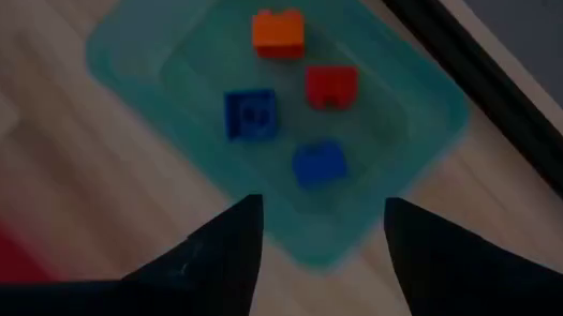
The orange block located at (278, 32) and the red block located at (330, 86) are 4.7 cm apart.
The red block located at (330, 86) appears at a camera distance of 21.5 cm.
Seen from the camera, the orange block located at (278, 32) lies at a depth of 21.6 cm.
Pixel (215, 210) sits 26.2 cm from the camera.
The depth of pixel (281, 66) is 25.0 cm.
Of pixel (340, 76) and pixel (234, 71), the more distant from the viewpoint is pixel (234, 71).
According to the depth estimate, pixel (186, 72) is 25.8 cm from the camera.
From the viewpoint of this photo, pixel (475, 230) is 24.2 cm away.
